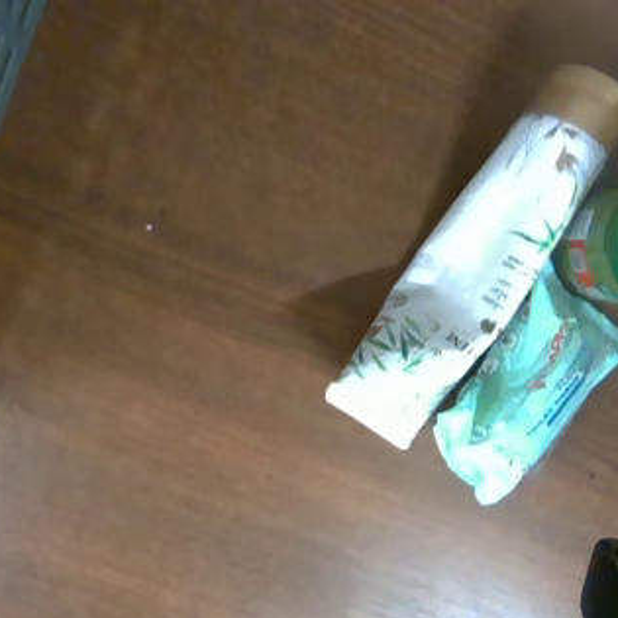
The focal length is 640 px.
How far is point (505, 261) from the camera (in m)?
0.322
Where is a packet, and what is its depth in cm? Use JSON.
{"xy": [562, 346], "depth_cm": 32.4}
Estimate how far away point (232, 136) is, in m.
0.347
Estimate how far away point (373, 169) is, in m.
0.352
